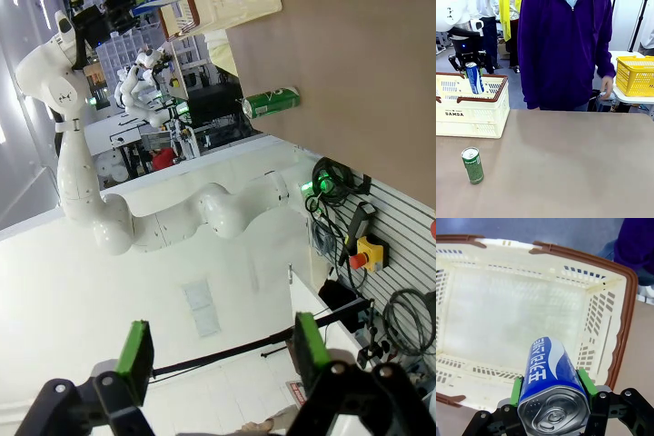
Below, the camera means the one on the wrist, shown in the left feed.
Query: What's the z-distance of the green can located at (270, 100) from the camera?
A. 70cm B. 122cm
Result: A
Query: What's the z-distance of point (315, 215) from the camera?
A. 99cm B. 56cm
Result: A
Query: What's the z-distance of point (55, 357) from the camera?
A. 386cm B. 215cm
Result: B
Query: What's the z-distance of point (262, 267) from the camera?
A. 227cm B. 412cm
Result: A
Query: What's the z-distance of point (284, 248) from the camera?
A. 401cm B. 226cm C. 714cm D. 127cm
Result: B
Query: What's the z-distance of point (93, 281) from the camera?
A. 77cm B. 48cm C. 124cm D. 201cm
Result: D
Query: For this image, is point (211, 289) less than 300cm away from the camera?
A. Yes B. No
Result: A
